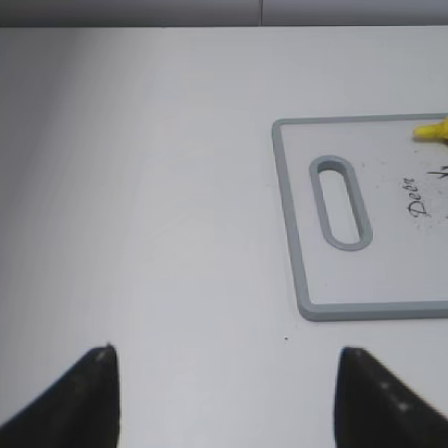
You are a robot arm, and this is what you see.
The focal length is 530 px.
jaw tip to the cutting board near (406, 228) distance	35.7 cm
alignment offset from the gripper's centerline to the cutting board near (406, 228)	15.1 cm right, 6.9 cm down
